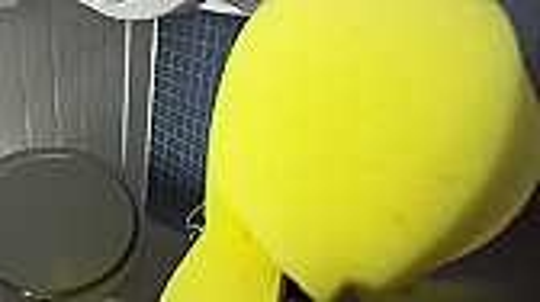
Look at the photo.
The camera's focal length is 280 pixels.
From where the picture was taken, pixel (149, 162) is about 126.4 cm away.
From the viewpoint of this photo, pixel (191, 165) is 109.7 cm away.
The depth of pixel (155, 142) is 121.1 cm.
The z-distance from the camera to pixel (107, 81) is 100.4 cm.
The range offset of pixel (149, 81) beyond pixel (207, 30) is 21.4 cm.
